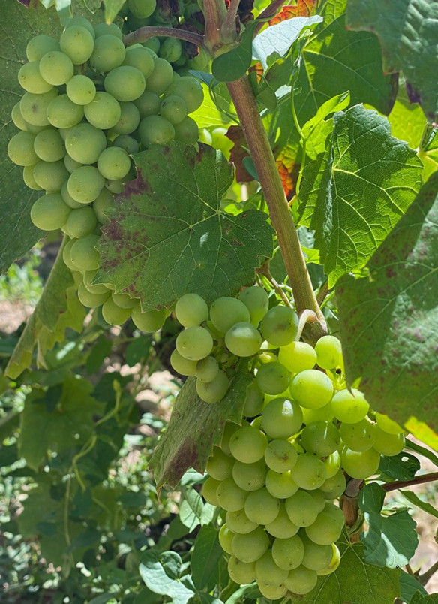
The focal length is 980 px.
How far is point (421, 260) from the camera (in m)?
0.368
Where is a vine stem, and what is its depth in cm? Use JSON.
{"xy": [277, 201], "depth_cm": 44.6}
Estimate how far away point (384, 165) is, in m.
0.444
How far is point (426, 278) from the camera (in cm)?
36.8
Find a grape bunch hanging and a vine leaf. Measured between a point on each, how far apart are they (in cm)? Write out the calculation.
Grape bunch hanging: at (279, 439), depth ≈ 40.5 cm
Vine leaf: at (357, 189), depth ≈ 45.1 cm
Difference in the image plane ≈ 11.5 cm
Depth difference = 45.1 - 40.5 = 4.6 cm
Distance = sqrt(difference in the image plane^2 + depth difference^2) = sqrt(11.5^2 + 4.6^2) = 12.4 cm
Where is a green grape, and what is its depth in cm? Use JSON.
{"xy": [327, 526], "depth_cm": 40.8}
